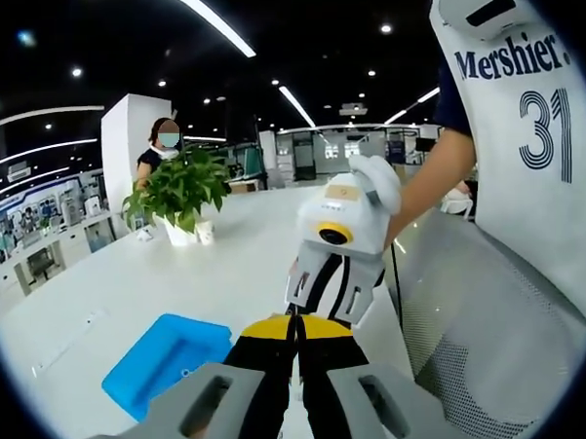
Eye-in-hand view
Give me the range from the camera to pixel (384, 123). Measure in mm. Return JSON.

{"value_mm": 5026}

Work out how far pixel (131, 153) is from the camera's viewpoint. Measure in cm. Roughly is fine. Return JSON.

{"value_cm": 229}

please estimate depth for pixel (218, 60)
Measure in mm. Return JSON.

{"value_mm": 2350}

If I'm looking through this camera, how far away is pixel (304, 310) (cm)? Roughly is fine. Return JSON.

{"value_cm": 18}

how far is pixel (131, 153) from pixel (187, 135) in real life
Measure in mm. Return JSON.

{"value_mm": 2134}

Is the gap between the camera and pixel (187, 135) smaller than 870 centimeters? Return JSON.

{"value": true}

